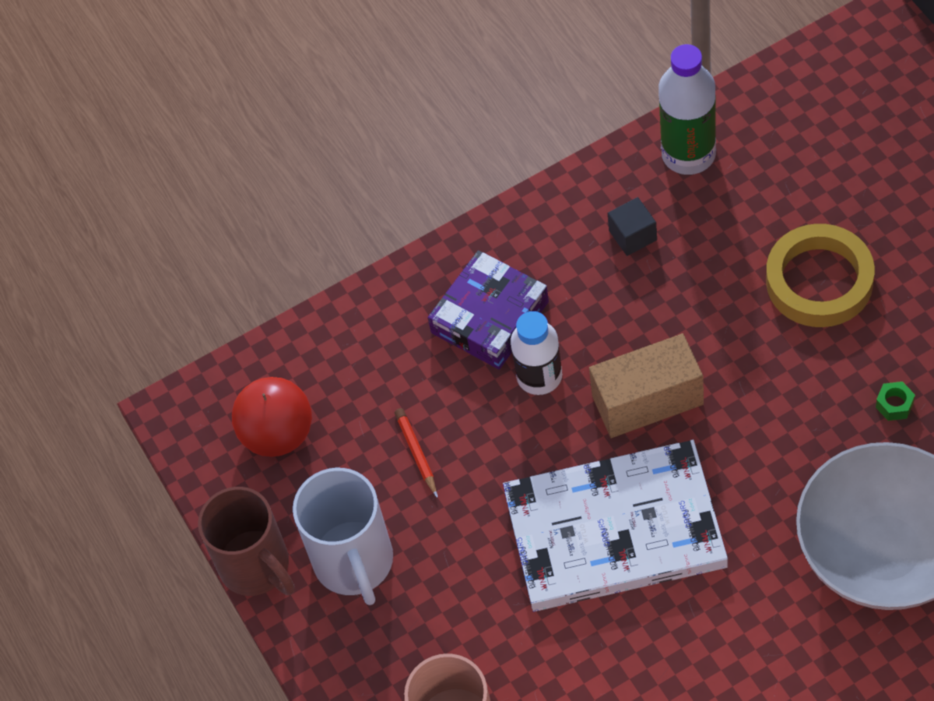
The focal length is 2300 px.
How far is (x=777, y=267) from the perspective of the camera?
90.52 inches

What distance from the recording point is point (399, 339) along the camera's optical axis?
7.641 feet

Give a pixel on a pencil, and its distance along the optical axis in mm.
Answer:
(416, 449), 2256 mm

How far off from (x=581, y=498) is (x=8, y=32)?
186.8cm

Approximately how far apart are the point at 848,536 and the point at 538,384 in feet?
1.10

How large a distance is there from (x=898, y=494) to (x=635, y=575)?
26.2 cm

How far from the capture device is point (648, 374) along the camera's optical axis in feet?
7.26

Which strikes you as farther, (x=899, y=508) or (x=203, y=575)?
(x=203, y=575)

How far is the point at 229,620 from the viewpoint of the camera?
125.16 inches

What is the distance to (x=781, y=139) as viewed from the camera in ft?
7.88

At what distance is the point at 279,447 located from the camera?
223.4cm

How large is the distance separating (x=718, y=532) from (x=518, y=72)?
61.08 inches

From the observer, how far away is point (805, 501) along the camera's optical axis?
2.14 m

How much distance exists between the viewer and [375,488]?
2.25m

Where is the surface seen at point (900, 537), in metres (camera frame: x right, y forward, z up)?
(0.407, 2.165, -0.175)

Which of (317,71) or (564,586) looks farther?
(317,71)

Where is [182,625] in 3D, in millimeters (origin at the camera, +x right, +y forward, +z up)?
(-393, 3182, -380)

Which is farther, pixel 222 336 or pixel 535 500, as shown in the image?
pixel 222 336
